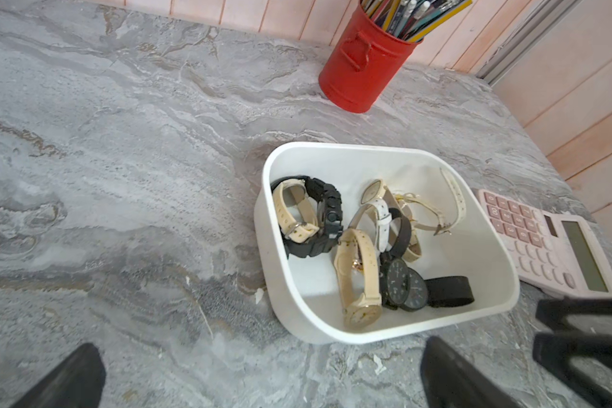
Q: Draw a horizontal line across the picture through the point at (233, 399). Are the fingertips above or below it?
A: Above
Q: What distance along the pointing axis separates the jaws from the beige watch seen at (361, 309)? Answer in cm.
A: About 12.8 centimetres
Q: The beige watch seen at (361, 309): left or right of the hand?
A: Right
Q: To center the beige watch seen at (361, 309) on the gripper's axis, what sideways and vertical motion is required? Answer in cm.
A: 8.2 centimetres to the right, 12.9 centimetres down
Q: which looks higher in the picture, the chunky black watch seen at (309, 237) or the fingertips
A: The chunky black watch seen at (309, 237)
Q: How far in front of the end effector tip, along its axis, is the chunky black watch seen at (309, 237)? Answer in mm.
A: About 168 millimetres
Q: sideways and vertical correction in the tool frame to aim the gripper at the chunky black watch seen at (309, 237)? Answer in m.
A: 0.042 metres to the right, 0.091 metres down
